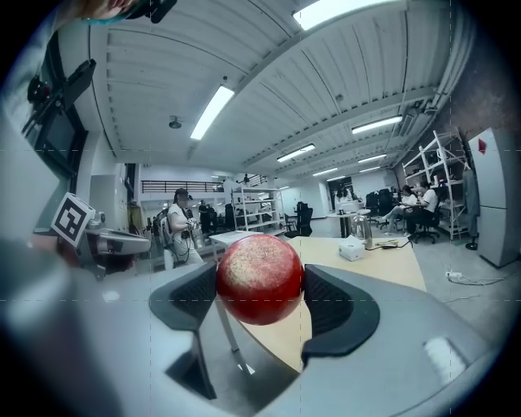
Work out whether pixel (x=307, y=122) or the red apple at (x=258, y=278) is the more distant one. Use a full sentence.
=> From the camera's viewpoint, the farther of pixel (x=307, y=122) and the red apple at (x=258, y=278) is pixel (x=307, y=122).
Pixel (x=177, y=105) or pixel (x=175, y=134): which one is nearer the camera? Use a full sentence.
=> Between pixel (x=175, y=134) and pixel (x=177, y=105), the nearer to the camera turns out to be pixel (x=177, y=105).
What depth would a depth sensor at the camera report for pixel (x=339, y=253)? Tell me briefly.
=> The depth of pixel (x=339, y=253) is 0.65 m.
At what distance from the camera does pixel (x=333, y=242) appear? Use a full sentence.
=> The estimated depth of pixel (x=333, y=242) from the camera is 0.89 m.
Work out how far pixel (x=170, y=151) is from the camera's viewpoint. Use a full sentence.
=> The estimated depth of pixel (x=170, y=151) from the camera is 2.59 m.
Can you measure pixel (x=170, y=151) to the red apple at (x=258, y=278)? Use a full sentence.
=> Measured point to point, pixel (x=170, y=151) and the red apple at (x=258, y=278) are 3.69 m apart.
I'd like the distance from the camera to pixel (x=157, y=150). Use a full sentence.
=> From the viewpoint of this photo, pixel (x=157, y=150) is 2.36 m away.
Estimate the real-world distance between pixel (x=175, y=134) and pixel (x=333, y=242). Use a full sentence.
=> The vector from pixel (x=175, y=134) to pixel (x=333, y=242) has a length of 3.16 m.
